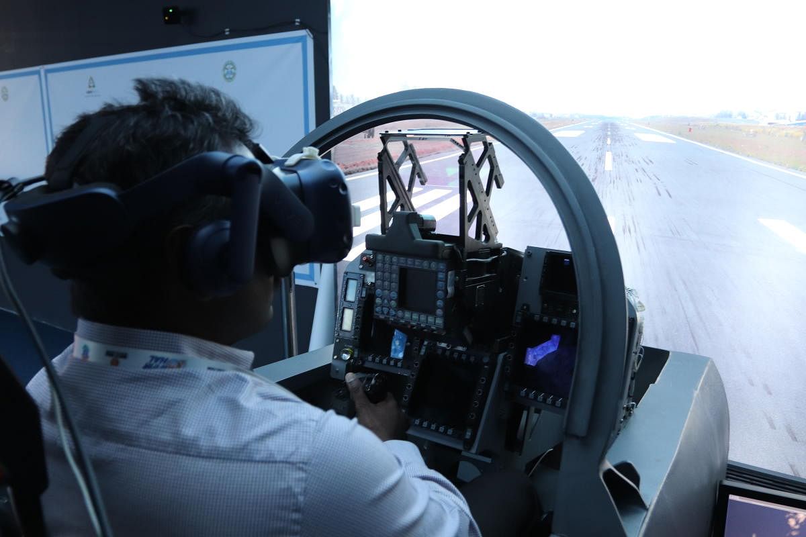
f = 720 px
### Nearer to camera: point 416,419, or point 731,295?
point 416,419

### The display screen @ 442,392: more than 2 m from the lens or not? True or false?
false

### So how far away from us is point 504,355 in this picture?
1.33 m

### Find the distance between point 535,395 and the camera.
1.30 m

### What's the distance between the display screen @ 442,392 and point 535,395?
0.19 m

